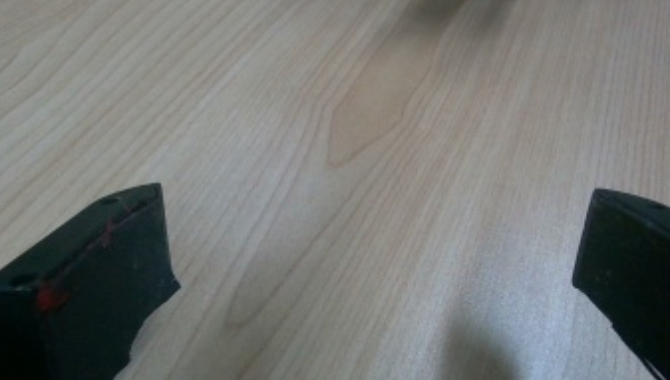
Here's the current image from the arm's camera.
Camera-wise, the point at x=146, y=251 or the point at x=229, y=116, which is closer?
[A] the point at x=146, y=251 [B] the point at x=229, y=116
[A] the point at x=146, y=251

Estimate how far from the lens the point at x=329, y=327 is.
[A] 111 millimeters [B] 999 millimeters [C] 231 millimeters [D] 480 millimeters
[A] 111 millimeters

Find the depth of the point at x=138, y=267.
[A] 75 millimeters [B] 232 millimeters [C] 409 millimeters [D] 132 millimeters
[A] 75 millimeters

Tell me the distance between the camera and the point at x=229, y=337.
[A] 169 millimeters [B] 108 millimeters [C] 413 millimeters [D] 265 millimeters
[B] 108 millimeters

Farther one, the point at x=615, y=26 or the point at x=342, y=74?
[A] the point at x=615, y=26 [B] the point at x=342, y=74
[A] the point at x=615, y=26

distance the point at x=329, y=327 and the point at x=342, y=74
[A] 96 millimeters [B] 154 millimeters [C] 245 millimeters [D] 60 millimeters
[A] 96 millimeters

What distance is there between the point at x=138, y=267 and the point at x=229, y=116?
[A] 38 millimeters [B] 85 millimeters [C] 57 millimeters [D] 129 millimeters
[B] 85 millimeters

